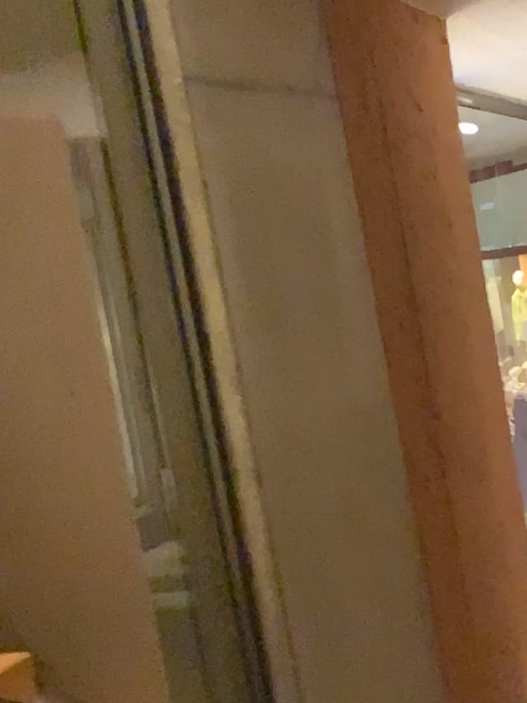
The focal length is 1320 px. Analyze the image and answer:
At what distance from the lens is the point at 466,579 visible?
91.2 inches

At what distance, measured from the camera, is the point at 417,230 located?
2.41 meters

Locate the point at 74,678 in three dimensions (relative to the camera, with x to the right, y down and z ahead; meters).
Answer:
(-0.25, 0.44, 1.81)

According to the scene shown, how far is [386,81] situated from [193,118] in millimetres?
740

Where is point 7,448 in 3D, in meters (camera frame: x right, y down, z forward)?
(-0.34, 0.13, 1.80)

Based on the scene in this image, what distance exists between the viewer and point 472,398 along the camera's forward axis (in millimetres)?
2453

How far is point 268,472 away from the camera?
5.68ft

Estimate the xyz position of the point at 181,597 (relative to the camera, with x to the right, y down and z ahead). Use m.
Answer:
(-0.11, 0.32, 1.72)

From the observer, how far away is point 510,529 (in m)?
2.51

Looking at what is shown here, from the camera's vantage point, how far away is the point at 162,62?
163cm

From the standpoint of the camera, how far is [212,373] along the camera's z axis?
1684 mm

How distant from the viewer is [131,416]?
5.63 feet

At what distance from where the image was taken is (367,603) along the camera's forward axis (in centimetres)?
198
